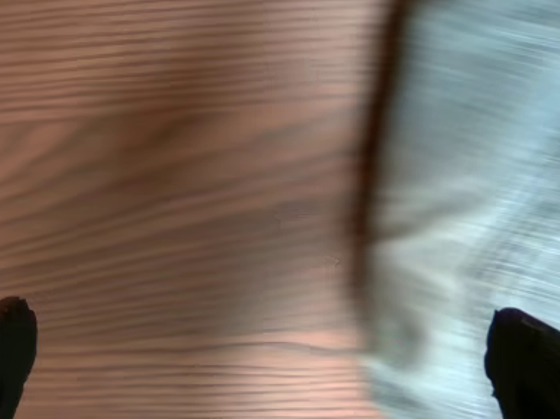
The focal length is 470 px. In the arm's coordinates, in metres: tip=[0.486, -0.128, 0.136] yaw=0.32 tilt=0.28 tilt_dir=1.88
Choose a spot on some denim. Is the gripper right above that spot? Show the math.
Denim: pixel (552, 192)
Spot straight below the gripper: (263, 175)
Offset right in the picture ~ 0.145 m
Offset up in the picture ~ -0.008 m
Picture right, in the arm's axes = (cos(yaw), sin(yaw)) = (cos(0.32), sin(0.32)) = (0.949, 0.315)
Picture up, in the arm's axes = (-sin(yaw), cos(yaw)) = (-0.315, 0.949)
Move = offset right * picture right + offset up * picture up = 0.145 * (0.949, 0.315) + (-0.008) * (-0.315, 0.949) = (0.140, 0.038) m
New position = tip + move = (0.486, -0.128) + (0.140, 0.038) = (0.626, -0.090) m
Distance to move = sqrt(0.140**2 + 0.038**2) = 0.145 m
Lined up (within 0.02 m)? 0.145 >= 0.02, so no
